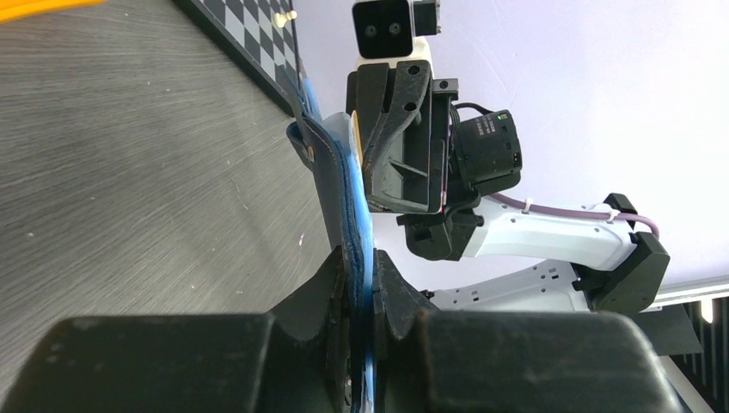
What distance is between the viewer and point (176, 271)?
293 millimetres

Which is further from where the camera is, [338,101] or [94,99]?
[338,101]

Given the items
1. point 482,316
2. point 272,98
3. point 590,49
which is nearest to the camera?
point 482,316

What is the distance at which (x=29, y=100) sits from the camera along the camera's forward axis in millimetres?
217

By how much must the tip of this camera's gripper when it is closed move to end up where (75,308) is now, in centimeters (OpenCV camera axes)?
(-16.5, 4.0, 6.4)

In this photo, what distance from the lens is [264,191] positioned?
0.454 meters

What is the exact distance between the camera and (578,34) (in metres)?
0.663

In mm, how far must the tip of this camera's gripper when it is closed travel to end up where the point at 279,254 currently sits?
323

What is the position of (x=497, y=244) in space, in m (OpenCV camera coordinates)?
(0.141, 0.040, 0.392)

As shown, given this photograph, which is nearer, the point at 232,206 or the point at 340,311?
the point at 340,311

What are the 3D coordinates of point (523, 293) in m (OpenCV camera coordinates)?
(0.206, 0.112, 0.479)

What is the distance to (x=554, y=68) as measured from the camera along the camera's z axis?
2.252 feet

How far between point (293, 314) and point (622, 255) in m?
0.433

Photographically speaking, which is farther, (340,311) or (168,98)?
(168,98)

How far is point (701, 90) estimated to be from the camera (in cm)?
68.0

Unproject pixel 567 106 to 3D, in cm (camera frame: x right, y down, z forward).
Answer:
(39.1, -19.4, 70.8)

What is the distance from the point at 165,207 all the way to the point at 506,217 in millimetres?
318

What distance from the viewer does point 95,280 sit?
0.750 ft

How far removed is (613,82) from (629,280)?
0.459 meters

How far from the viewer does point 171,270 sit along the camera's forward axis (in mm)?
288

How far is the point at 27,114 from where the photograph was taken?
0.214 metres

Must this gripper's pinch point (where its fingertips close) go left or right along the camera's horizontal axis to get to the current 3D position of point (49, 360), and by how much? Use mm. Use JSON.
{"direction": "left", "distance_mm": 24}

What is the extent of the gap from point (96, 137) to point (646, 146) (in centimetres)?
87.4

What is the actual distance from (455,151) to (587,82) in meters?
0.535

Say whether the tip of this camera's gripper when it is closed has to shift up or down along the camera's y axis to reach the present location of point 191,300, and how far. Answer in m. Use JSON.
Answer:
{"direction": "down", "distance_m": 0.057}

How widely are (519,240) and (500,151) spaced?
124 mm

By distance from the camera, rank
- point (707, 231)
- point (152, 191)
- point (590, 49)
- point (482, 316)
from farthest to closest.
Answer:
point (707, 231)
point (590, 49)
point (152, 191)
point (482, 316)
